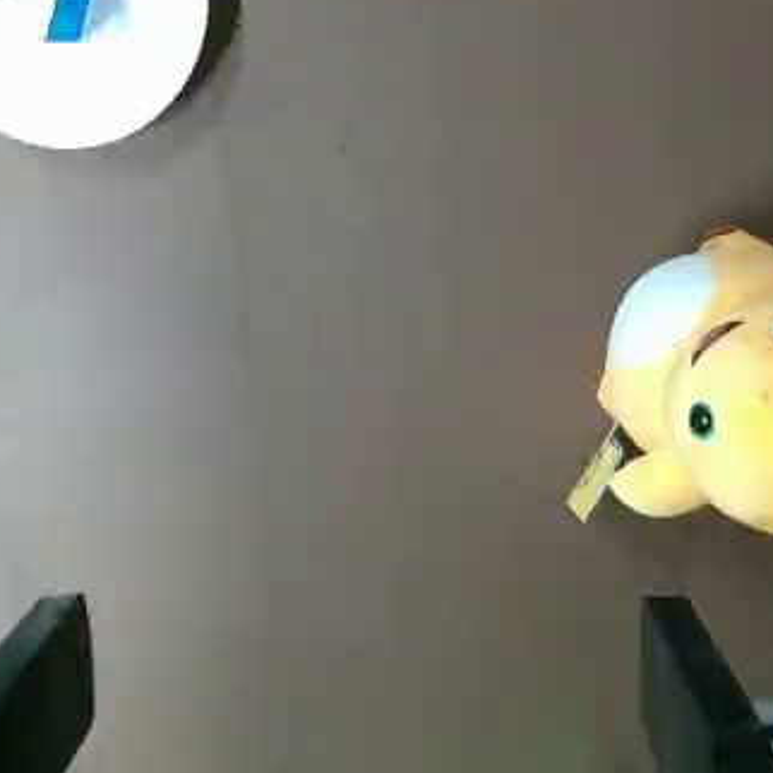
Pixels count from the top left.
Exercise: find the lateral displacement from the fingertips to the yellow plush at 754,399. (Unit: centimetres) Roughly is fine. Use signs: + is right. 15
Give the along-axis distance from the fingertip plane to the yellow plush at 754,399. (Unit: centimetres) Roughly is fine. 24
